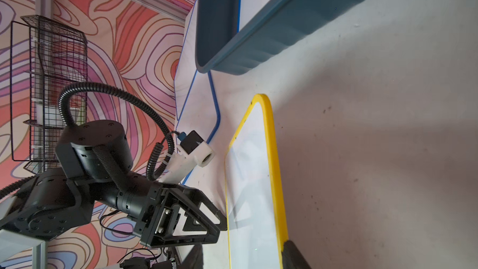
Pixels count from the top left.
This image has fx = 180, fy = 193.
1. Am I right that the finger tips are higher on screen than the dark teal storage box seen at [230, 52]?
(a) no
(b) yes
(a) no
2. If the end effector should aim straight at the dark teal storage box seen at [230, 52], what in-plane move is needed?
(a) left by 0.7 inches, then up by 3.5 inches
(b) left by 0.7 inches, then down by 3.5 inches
(a) left by 0.7 inches, then up by 3.5 inches
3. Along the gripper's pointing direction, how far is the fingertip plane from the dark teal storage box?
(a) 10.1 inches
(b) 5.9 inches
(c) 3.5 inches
(b) 5.9 inches
